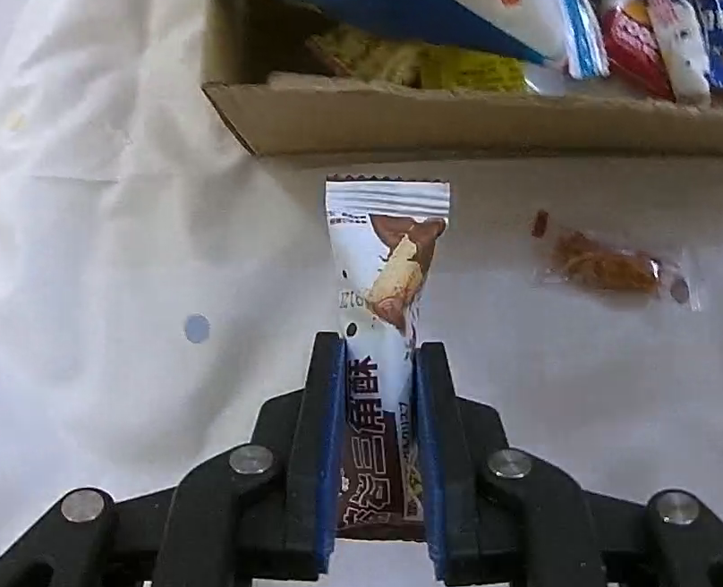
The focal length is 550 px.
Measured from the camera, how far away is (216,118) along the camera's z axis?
8.43 inches

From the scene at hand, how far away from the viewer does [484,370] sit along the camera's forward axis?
19.6cm

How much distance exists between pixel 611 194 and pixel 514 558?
185 mm

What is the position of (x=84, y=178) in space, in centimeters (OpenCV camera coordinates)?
(-11.5, -4.4, 20.4)

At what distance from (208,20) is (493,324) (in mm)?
142

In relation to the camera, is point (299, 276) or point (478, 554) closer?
point (478, 554)

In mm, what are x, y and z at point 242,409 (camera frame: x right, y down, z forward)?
(-42, 42, 189)

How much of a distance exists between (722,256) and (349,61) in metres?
0.184

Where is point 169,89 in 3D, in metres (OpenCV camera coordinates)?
(-0.085, -0.087, 0.218)

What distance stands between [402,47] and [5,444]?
0.675 ft

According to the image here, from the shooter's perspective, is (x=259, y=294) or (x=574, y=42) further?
(x=259, y=294)

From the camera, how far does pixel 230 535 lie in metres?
0.068

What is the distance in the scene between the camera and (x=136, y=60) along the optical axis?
22.2 centimetres

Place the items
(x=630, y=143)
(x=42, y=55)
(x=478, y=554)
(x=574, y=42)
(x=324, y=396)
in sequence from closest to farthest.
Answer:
(x=478, y=554)
(x=324, y=396)
(x=574, y=42)
(x=630, y=143)
(x=42, y=55)

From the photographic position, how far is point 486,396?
0.194 m

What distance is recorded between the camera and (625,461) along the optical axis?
0.620 feet

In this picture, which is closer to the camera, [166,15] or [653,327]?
[653,327]

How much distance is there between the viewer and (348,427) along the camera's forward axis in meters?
0.114

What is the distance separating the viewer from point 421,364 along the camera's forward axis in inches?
4.34

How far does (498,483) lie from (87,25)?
263 mm

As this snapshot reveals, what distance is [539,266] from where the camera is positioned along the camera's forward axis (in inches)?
8.09

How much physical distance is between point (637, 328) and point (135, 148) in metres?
0.217

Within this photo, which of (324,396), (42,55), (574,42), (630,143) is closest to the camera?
(324,396)
